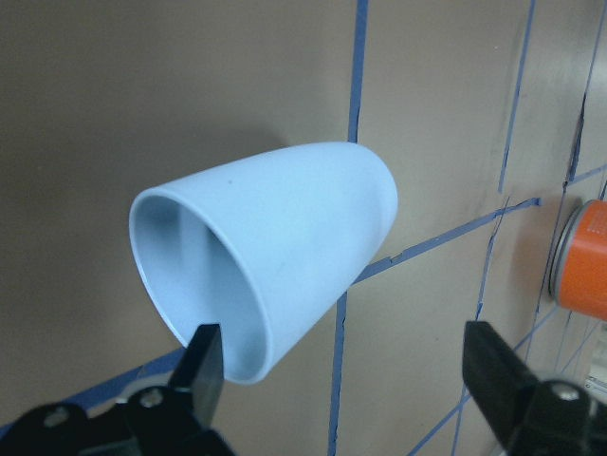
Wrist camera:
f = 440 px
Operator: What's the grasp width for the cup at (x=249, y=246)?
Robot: 7.2 centimeters
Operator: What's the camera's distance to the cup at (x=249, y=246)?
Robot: 13.6 centimeters
